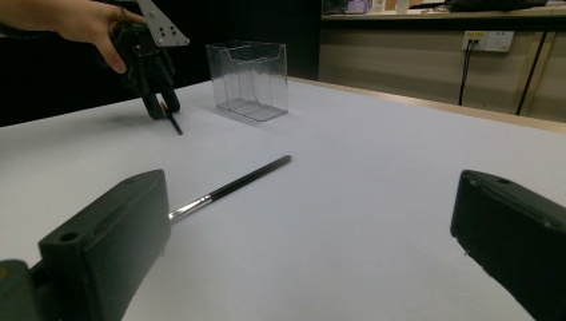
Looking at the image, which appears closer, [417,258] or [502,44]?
[417,258]

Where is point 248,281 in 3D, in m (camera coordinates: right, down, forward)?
(-0.021, 0.077, 0.183)

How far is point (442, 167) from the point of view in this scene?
0.284 m

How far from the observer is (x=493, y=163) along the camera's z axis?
284 millimetres

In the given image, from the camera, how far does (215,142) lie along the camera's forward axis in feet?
1.223

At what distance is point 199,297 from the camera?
17.5 cm

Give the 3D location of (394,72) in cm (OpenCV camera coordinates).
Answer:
(58.7, -45.5, 151.4)

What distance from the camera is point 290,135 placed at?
375mm

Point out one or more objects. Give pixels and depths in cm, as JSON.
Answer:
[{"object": "slim black brush", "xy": [230, 187], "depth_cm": 27.1}]

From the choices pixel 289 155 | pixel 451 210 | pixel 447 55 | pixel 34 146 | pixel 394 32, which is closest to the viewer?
pixel 451 210

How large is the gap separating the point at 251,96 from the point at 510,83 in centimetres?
131.5

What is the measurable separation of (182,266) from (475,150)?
1.016 ft

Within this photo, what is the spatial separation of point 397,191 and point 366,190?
0.086ft

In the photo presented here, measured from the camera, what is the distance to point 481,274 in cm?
17.4

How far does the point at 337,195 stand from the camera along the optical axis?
255 mm

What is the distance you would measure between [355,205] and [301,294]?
0.316ft

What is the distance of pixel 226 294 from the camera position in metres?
0.175

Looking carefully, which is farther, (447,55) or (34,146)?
(447,55)
